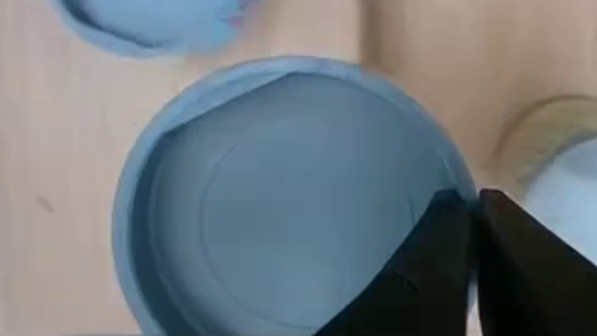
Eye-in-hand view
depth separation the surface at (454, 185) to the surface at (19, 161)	15.7 cm
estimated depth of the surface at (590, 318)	6.0 cm
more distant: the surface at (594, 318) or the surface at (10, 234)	The surface at (10, 234)
